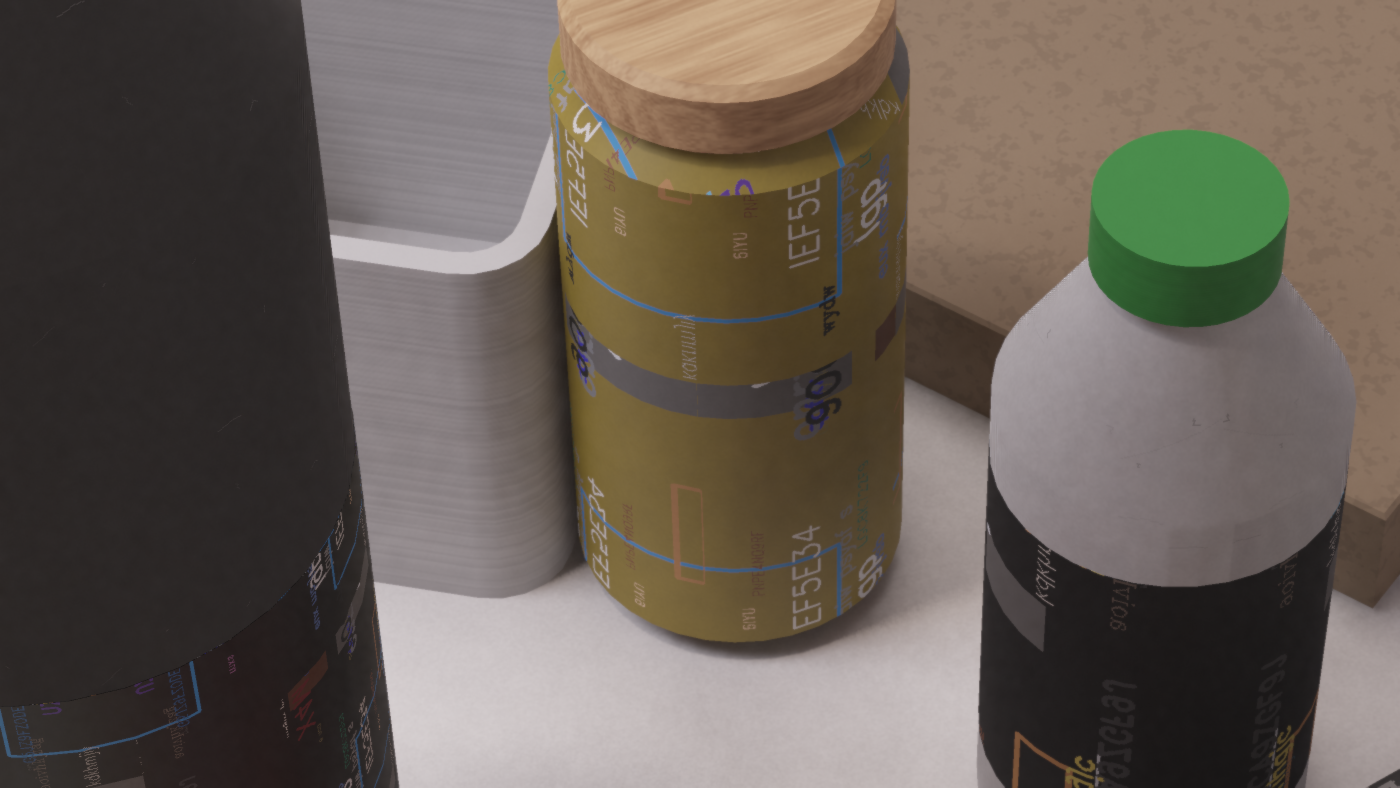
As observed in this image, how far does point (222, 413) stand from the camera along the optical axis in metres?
0.529

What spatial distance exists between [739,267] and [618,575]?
0.300 feet

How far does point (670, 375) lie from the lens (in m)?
0.699

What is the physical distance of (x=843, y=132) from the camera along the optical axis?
2.200 feet

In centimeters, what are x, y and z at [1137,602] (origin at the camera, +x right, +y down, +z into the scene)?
(6.9, 3.3, 65.5)

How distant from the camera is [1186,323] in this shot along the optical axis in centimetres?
62.8

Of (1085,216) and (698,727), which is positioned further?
(1085,216)

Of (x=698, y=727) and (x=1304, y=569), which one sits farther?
(x=698, y=727)

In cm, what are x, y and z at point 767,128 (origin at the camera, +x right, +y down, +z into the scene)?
(1.1, -4.2, 65.9)

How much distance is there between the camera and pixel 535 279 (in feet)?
2.333

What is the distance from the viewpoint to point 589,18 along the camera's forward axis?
26.21 inches

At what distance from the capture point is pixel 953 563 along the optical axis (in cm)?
76.7

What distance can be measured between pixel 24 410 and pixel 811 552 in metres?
0.248

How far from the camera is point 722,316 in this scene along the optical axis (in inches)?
27.01

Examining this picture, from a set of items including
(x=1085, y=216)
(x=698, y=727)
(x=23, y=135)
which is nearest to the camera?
(x=23, y=135)

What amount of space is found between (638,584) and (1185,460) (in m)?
0.140

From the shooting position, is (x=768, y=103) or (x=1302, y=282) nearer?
(x=768, y=103)

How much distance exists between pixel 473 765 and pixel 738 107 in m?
0.146

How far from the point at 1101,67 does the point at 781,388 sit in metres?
0.151

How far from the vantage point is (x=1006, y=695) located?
0.695 m

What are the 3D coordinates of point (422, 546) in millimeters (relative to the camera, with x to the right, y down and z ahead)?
(-51, 28, 757)

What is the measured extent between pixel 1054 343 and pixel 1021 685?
0.069 meters

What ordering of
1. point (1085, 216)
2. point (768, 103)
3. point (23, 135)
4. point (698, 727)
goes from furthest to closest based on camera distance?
point (1085, 216)
point (698, 727)
point (768, 103)
point (23, 135)
